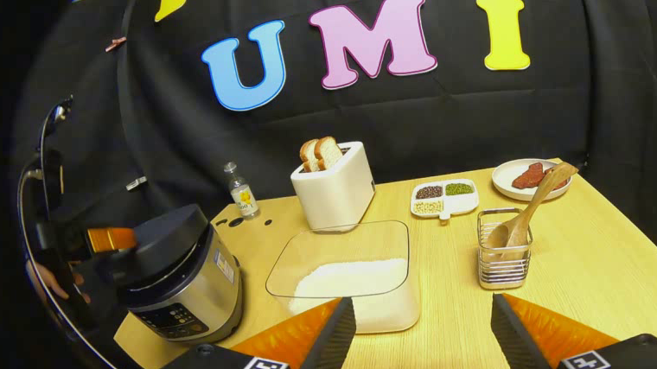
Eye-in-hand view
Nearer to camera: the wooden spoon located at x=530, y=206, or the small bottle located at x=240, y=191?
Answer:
wooden spoon
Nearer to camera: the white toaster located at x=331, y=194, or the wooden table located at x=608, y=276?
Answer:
wooden table
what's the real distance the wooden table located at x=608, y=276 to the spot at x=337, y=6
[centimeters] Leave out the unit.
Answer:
98.6
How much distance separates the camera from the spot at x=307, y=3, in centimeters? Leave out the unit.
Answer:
69.6
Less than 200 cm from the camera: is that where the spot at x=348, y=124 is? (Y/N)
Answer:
Y
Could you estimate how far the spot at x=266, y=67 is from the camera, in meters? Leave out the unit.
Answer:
0.808
